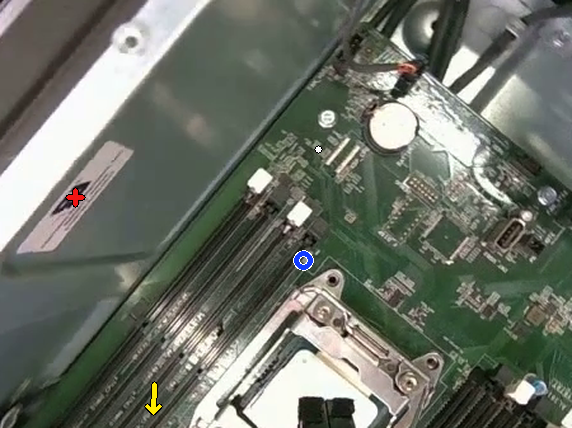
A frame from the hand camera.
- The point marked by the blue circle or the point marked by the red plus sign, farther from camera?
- the point marked by the blue circle
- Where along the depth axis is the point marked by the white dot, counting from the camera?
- 219 millimeters
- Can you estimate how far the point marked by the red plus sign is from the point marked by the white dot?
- 128 millimeters
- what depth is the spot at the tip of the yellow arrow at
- 215 millimeters
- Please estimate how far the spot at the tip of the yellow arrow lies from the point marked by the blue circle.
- 92 millimeters
